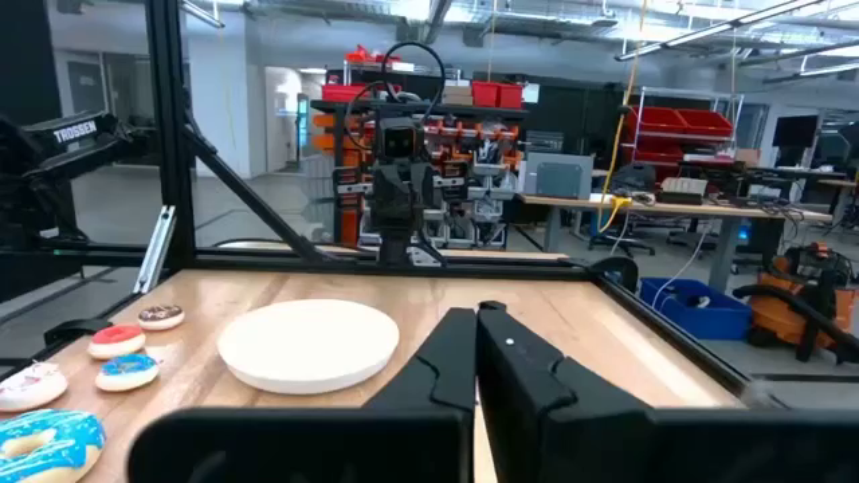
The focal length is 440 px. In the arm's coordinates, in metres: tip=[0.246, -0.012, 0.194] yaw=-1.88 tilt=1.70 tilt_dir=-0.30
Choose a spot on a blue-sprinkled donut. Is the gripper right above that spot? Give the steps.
Blue-sprinkled donut: pixel (63, 434)
Spot straight below the gripper: below the picture
Error right in the picture ≈ -0.257 m
Error up in the picture ≈ 0.161 m
Picture right, in the arm's axes = (cos(yaw), sin(yaw)) = (cos(-1.88), sin(-1.88)) = (-0.304, -0.953)
Picture up, in the arm's axes = (-sin(yaw), cos(yaw)) = (0.953, -0.304)
Move = error right × picture right + error up × picture up = -0.257 × (-0.304, -0.953) + 0.161 × (0.953, -0.304) = (0.232, 0.196) m
Target = tip + move = (0.246, -0.012) + (0.232, 0.196) = (0.478, 0.184) m
Distance to move = √(0.232² + 0.196²) = 0.304 m
Lined up (within 0.02 m)? 0.304 ≥ 0.02, so no
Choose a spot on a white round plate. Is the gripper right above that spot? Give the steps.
White round plate: pixel (302, 346)
Spot straight below the gripper: below the picture
Error right in the picture ≈ -0.139 m
Error up in the picture ≈ 0.334 m
Picture right, in the arm's axes = (cos(yaw), sin(yaw)) = (cos(-1.88), sin(-1.88)) = (-0.304, -0.953)
Picture up, in the arm's axes = (-sin(yaw), cos(yaw)) = (0.953, -0.304)
Move = error right × picture right + error up × picture up = -0.139 × (-0.304, -0.953) + 0.334 × (0.953, -0.304) = (0.361, 0.031) m
Target = tip + move = (0.246, -0.012) + (0.361, 0.031) = (0.607, 0.019) m
Distance to move = √(0.361² + 0.031²) = 0.362 m
Lined up (within 0.02 m)? 0.362 ≥ 0.02, so no
